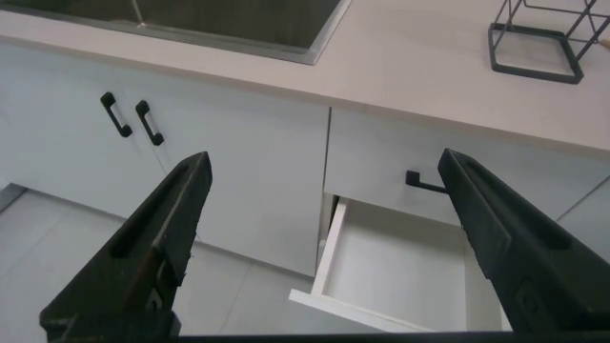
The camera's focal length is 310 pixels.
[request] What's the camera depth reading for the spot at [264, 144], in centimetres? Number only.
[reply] 55
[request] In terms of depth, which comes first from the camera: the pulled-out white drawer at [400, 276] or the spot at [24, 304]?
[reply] pulled-out white drawer at [400, 276]
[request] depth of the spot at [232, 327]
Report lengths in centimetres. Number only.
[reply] 95
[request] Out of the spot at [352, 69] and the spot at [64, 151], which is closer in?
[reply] spot at [352, 69]
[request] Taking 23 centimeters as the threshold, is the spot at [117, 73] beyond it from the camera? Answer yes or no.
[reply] yes
